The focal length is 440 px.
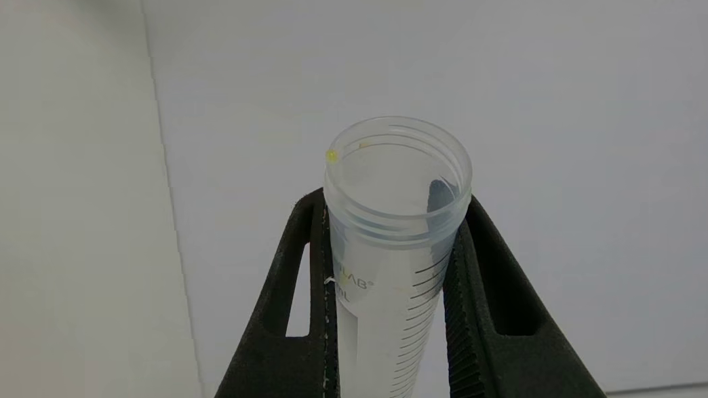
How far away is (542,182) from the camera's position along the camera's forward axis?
0.294 metres

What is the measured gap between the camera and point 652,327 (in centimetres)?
27.2

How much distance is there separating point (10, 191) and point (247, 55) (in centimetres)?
19.1

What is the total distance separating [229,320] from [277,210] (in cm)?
9.5

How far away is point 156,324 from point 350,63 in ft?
0.775

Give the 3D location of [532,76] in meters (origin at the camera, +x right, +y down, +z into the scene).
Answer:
(0.120, -0.082, 0.301)

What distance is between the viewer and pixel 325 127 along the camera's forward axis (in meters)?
0.333

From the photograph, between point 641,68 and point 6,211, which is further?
point 641,68

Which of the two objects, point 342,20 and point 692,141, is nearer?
point 692,141

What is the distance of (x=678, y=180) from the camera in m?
0.276

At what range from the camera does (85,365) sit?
245 mm

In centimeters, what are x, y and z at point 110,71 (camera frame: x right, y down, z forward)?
(-18.2, -9.5, 33.1)

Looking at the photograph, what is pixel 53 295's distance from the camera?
23.8 cm

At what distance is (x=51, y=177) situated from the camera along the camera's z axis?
25.6 centimetres

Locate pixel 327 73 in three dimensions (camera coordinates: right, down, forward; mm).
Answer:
(-20, -94, 336)

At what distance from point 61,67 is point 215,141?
0.112 meters

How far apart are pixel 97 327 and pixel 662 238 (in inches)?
13.87

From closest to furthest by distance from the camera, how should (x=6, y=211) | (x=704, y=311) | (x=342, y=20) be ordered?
1. (x=6, y=211)
2. (x=704, y=311)
3. (x=342, y=20)

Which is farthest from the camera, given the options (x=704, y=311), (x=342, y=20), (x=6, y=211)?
(x=342, y=20)

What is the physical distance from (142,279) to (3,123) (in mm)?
127

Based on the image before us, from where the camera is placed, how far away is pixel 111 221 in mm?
294

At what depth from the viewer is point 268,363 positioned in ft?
0.337

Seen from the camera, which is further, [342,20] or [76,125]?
[342,20]
